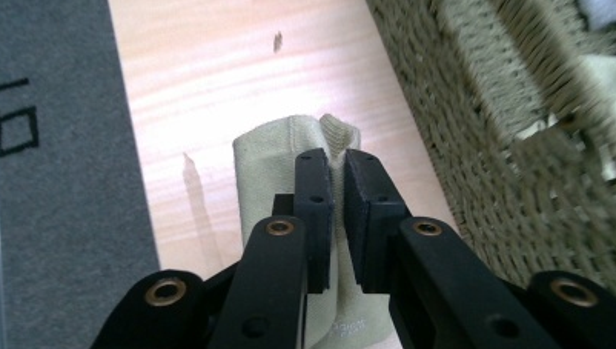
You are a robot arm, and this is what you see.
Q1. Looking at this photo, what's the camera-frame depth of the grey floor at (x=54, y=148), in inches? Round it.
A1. 35 inches

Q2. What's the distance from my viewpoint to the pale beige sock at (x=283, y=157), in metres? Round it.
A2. 0.12 metres

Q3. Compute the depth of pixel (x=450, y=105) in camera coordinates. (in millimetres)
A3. 182 millimetres

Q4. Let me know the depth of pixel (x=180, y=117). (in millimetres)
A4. 227 millimetres

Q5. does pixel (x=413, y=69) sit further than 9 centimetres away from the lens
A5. yes

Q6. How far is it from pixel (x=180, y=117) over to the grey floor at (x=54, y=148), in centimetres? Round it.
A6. 87 centimetres

